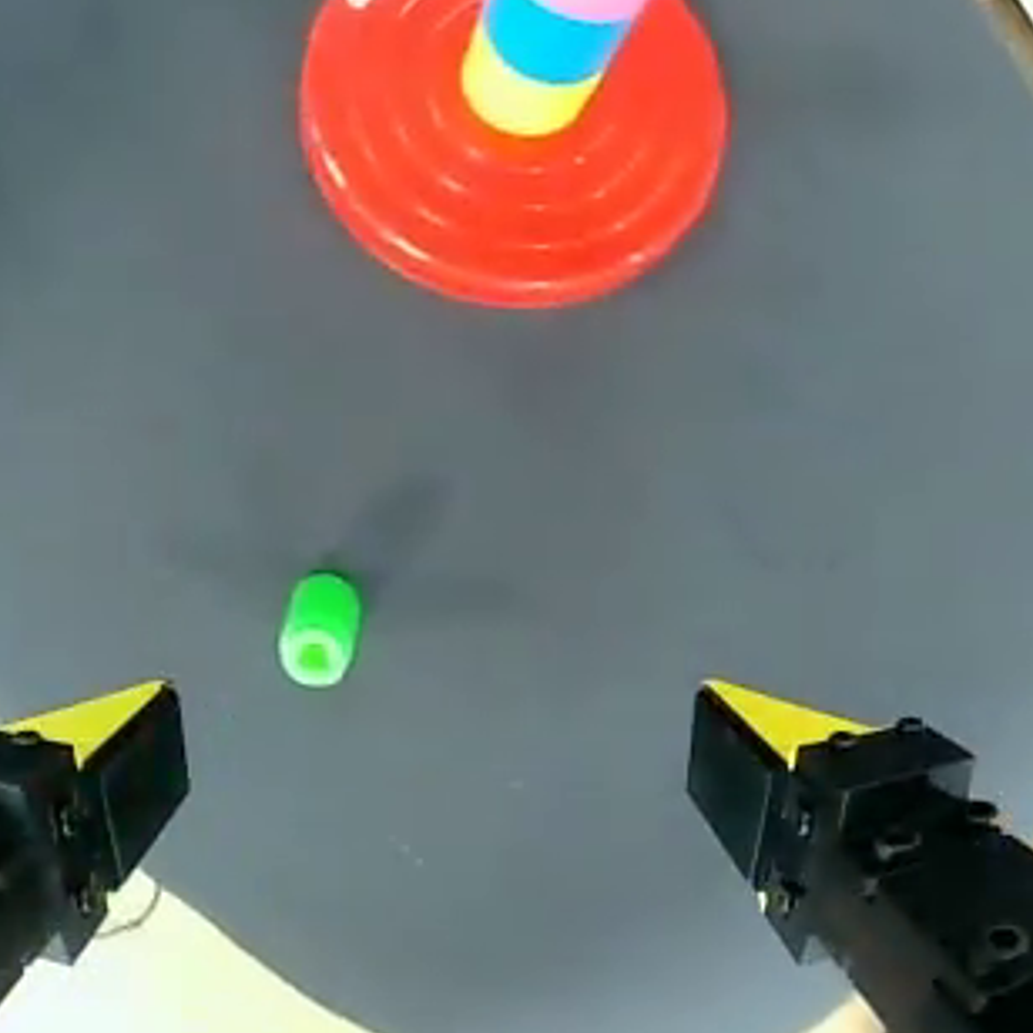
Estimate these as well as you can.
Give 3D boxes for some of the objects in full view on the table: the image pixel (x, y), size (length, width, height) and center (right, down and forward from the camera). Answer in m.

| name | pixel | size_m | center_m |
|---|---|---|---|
| green cylinder | [320, 632] | [0.026, 0.025, 0.053] | [-0.070, 0.039, 0.253] |

